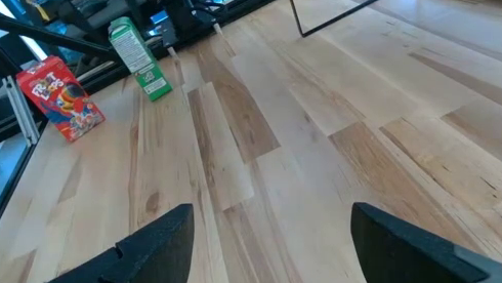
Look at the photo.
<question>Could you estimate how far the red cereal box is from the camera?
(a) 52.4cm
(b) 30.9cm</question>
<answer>a</answer>
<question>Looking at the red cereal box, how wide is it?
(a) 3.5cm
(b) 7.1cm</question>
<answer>b</answer>
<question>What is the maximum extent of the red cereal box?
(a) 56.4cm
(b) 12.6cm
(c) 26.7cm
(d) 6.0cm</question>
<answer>b</answer>
